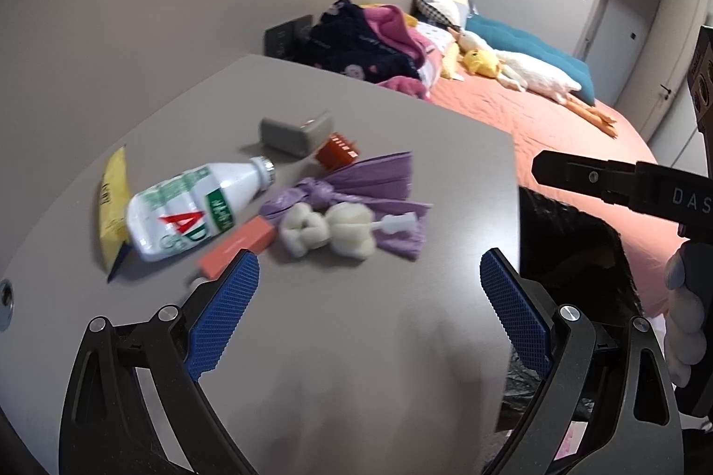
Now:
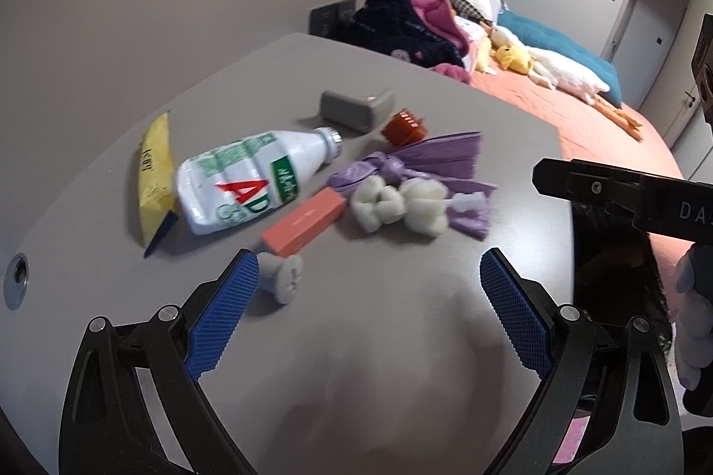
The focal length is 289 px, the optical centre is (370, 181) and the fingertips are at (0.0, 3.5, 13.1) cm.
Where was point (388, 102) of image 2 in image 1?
[324, 125]
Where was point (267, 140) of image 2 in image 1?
[202, 174]
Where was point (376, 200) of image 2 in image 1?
[302, 227]
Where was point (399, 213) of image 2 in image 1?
[322, 239]
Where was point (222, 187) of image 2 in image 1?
[164, 219]
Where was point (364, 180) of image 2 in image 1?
[292, 208]
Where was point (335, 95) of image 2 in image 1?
[272, 122]
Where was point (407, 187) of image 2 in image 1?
[331, 213]
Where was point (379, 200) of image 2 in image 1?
[304, 226]
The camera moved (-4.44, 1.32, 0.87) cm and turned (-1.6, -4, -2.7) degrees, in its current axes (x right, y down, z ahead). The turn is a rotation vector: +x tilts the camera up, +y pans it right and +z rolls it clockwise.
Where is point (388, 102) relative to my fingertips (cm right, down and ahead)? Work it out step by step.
Match in image 1: (324, 125)
Lens distortion: small
Corrected for the turn = (324, 125) rotated by (1.6, 4, 2.7) degrees = (347, 115)
Parallax in x = 347 − 388 = -41 px
Pixels from centre = 347 − 370 = -23 px
Depth = (focal length × move right − pixels from centre × move ahead) / parallax = (289 × (-4.44) − (-23) × 0.87) / (-41) = (-1283.16 − (-20.01)) / (-41) = -1263.15 / (-41) = 30.8 cm
Right of the camera ≈ 1.9 cm
Down from the camera ≈ -8.6 cm
Offset = (right, down, depth) − fingertips = (1.9, -8.6, 30.8) − (0.0, 3.5, 13.1) = (1.9, -12.1, 17.7) cm
Between the fingers? no
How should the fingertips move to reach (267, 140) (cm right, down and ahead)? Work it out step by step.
Match in image 1: (202, 174)
Lens distortion: too large to triangulate
Estimated depth ≈ 21.1 cm
Right of the camera ≈ -8.0 cm
Down from the camera ≈ -3.1 cm
Offset = (right, down, depth) − fingertips = (-8.0, -3.1, 21.1) − (0.0, 3.5, 13.1) = (-8.0, -6.6, 8.0) cm
Between the fingers? no
